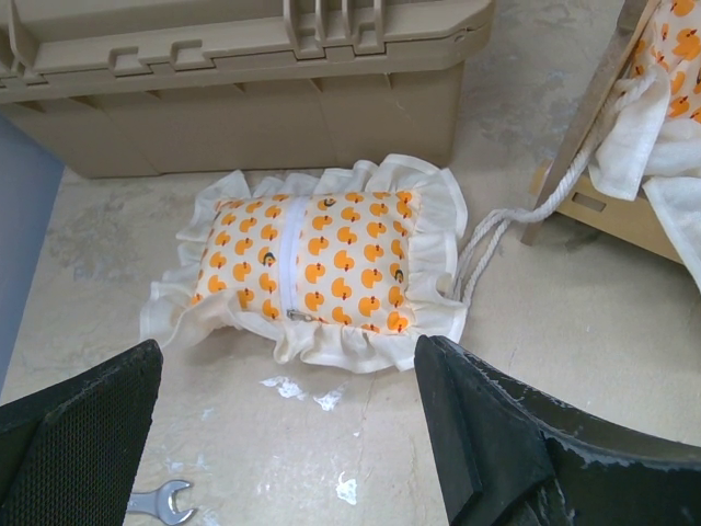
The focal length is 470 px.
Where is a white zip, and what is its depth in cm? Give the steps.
Position in the image: (296, 207)
Edge pixels: (291, 319), (295, 197)
Apparent size = √((295 − 291)² + (319 − 197)²) = 122 px
Physical size ≈ 10.4 cm
Depth = focal length × physical size ÷ apparent size = 470 × 10.4 ÷ 122 = 40.1 cm
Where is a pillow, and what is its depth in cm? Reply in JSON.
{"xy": [319, 256], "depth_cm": 36.9}
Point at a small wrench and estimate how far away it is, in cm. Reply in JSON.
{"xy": [154, 503], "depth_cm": 37.5}
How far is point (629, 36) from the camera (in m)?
0.231
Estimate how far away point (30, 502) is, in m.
0.075
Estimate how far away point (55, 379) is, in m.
0.444
